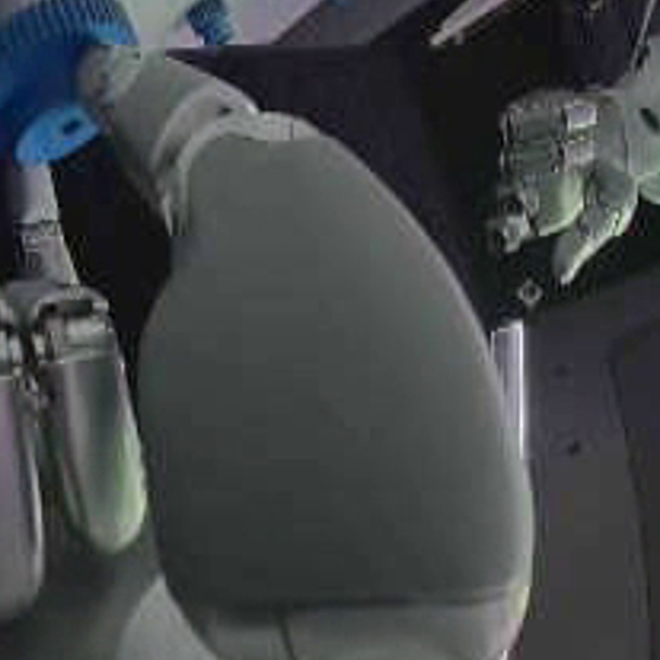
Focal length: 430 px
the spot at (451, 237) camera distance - 2.21 m
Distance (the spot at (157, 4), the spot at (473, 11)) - 1.52 m
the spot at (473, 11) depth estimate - 1.36 m
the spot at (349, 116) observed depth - 1.41 m
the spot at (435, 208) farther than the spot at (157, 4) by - 1.89 m
